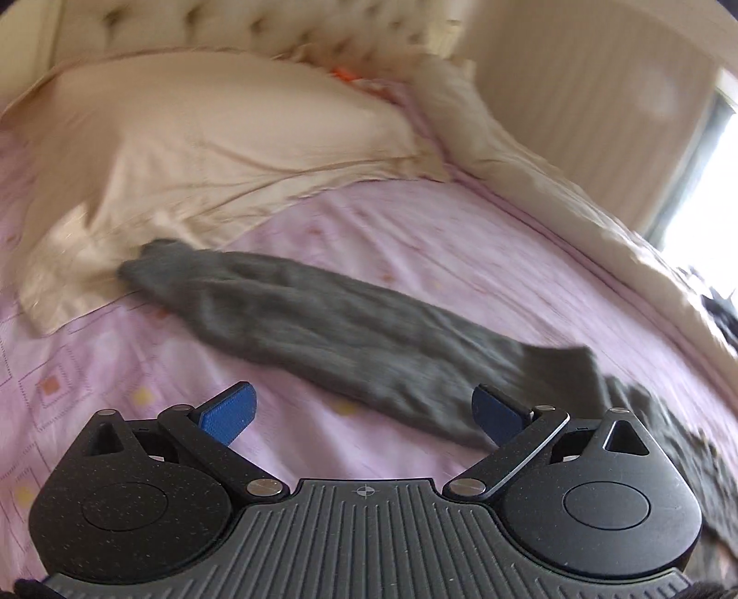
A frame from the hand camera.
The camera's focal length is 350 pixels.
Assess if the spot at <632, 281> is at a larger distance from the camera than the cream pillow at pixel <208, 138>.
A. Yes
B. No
A
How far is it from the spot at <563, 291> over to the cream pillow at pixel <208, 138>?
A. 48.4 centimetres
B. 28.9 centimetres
A
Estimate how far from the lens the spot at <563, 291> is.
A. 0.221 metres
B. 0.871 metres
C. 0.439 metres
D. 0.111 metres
C
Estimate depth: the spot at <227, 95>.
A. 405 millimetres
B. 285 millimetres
B
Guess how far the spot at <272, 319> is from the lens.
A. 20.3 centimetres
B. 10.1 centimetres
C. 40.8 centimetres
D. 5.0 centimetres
A
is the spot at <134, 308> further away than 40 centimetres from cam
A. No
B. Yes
A
